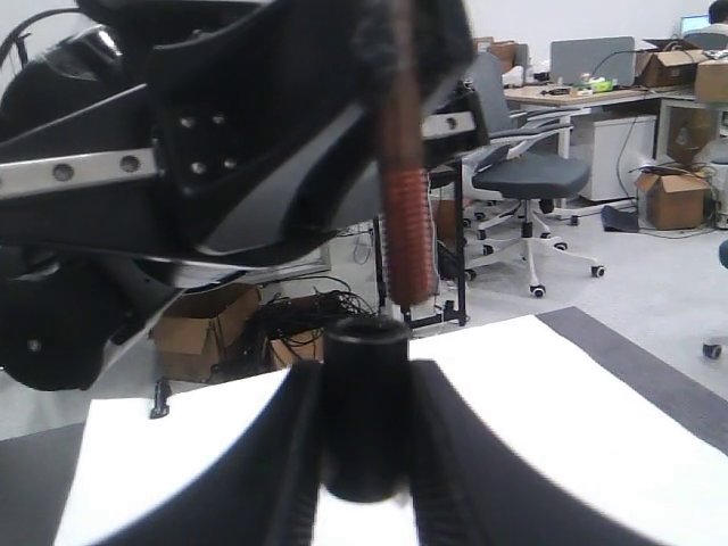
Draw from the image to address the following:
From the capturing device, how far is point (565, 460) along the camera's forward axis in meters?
0.538

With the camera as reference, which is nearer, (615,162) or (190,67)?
(190,67)

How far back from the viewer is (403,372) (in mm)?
109

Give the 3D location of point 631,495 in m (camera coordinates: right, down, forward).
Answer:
(0.233, 0.214, 0.491)

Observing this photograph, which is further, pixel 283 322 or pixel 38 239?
pixel 283 322

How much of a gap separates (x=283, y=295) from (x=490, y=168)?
3.991 ft

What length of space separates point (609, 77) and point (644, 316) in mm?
1897

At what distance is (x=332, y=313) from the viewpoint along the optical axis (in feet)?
7.007

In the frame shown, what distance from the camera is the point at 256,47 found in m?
0.133

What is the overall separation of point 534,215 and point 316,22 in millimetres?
3003

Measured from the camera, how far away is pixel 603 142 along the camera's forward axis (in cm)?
341.2

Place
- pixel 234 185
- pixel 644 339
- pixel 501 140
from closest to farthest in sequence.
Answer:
1. pixel 234 185
2. pixel 644 339
3. pixel 501 140

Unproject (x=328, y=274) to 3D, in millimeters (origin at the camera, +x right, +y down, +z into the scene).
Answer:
(-192, 142, 3013)

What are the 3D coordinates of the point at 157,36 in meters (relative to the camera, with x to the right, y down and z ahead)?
(-0.072, -0.074, 0.197)

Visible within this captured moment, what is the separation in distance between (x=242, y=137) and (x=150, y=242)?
4.2 centimetres

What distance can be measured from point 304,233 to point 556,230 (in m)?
3.358

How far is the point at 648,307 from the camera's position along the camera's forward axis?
2321 mm

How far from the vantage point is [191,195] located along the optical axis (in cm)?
14.8

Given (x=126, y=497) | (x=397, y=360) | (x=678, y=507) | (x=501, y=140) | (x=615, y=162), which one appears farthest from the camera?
(x=615, y=162)

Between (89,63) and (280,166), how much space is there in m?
0.147

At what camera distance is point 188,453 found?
1.982 ft

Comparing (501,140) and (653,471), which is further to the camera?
(501,140)

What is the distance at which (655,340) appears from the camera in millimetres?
2077
